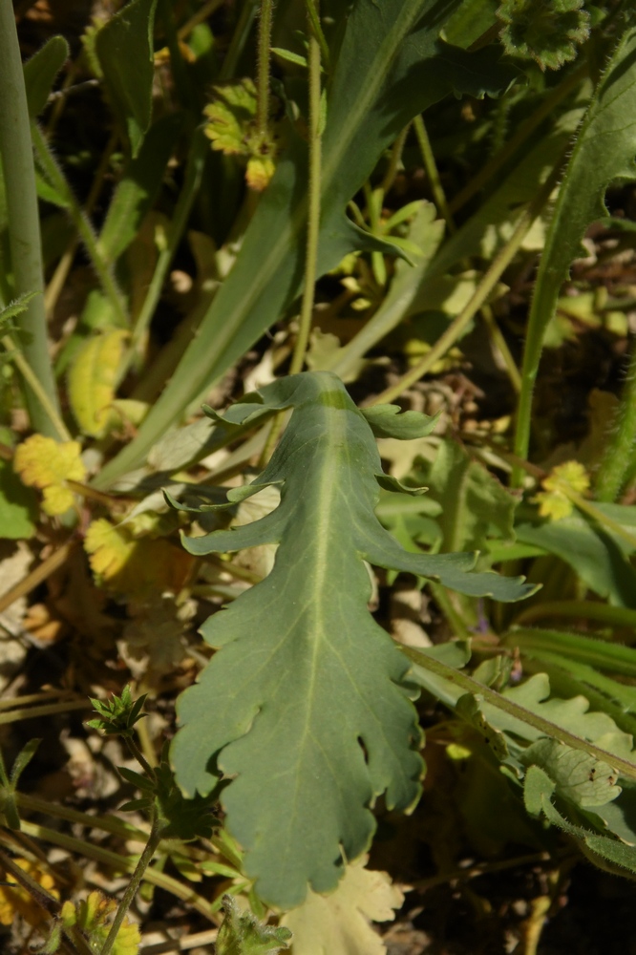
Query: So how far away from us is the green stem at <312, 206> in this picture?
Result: 11.3 in
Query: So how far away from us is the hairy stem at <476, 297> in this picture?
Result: 12.2 in
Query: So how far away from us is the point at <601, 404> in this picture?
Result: 13.7 in
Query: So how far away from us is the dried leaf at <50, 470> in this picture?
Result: 11.8 in
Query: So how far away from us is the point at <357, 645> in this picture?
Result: 9.5 in
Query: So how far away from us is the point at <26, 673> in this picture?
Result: 12.7 in
